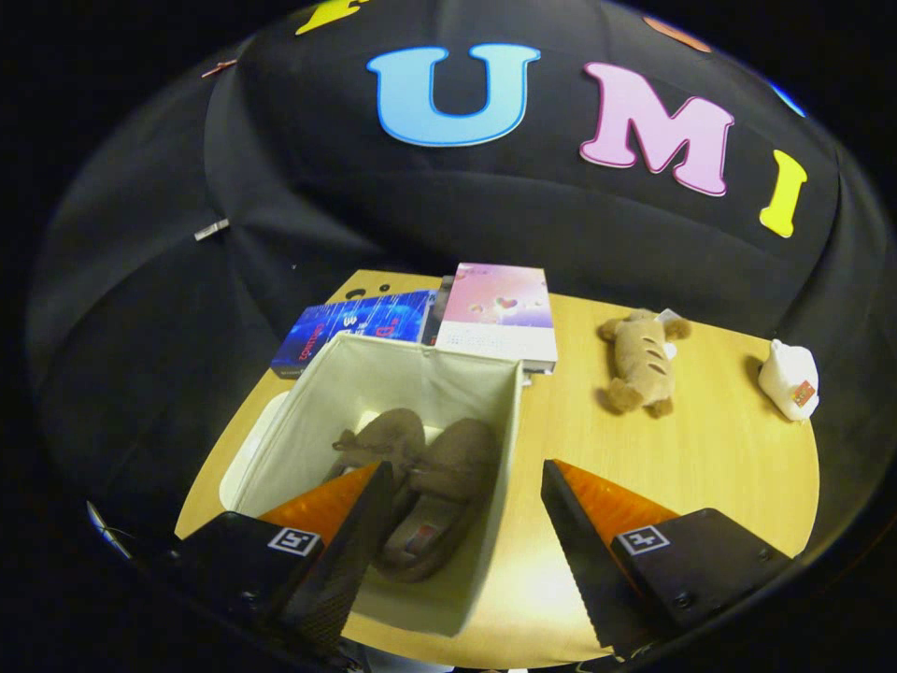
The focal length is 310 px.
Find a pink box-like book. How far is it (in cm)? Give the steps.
Position in the image: (499, 313)
Edge pixels: (447, 297), (553, 326)
Span in the image = √((553 − 447)² + (326 − 297)²) = 110 px
Actual span ≈ 16.2 cm
Distance = focal length × actual span ÷ span in the image = 310 × 16.2 ÷ 110 = 45.7 cm
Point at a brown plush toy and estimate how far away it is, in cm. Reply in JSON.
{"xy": [642, 363], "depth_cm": 40.8}
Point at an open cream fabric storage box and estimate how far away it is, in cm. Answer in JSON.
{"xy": [307, 425], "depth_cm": 25.8}
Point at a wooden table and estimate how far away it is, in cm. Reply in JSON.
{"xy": [690, 458], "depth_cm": 34.3}
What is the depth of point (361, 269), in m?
0.740
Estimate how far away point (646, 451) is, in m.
0.361
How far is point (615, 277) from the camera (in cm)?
63.6
